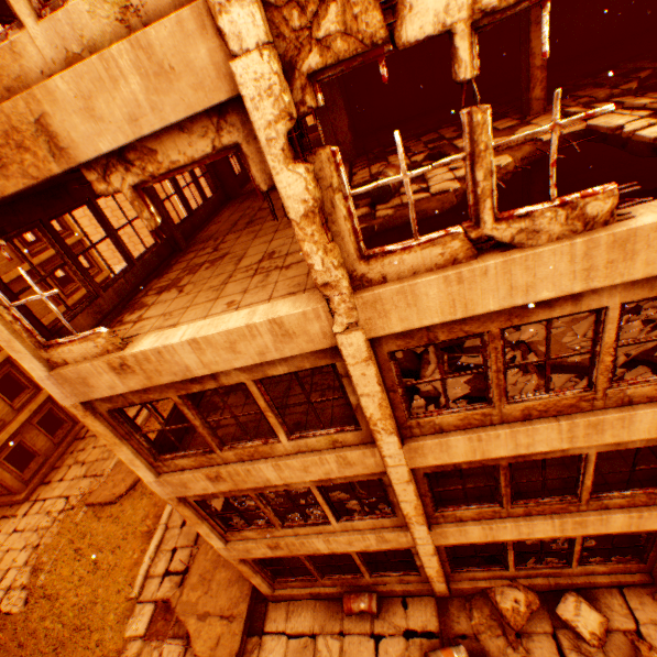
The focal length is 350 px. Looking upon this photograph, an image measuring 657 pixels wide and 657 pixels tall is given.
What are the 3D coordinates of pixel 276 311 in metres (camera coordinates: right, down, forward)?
(-0.70, -0.21, 4.72)

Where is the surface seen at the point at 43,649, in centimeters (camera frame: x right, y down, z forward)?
(-1008, 1135, 1193)

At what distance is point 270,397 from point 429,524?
4.83m

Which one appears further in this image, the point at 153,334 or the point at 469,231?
the point at 153,334

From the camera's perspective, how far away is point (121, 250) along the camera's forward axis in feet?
25.3

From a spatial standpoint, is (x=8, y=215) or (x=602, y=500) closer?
(x=8, y=215)

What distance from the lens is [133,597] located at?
11.7 meters

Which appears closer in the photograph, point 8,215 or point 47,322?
point 8,215

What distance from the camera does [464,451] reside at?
5963mm

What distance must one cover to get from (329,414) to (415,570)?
18.3 ft

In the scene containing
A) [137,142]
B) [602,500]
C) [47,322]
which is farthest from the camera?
[47,322]

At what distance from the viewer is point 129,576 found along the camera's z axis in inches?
482

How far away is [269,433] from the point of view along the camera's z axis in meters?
7.25

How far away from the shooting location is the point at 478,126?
3.41 meters

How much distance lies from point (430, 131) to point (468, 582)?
1365 centimetres

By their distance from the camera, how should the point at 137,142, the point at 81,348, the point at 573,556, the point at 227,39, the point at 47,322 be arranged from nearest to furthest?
the point at 227,39, the point at 137,142, the point at 81,348, the point at 573,556, the point at 47,322

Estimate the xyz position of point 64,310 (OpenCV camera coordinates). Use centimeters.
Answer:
(-1754, -114, 2300)

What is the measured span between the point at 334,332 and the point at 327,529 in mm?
5782

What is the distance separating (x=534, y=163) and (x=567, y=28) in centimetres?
905

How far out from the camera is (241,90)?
10.4 feet

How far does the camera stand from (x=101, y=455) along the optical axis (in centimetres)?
1946

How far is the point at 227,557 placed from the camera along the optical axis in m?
9.02

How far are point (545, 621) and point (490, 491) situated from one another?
3710mm
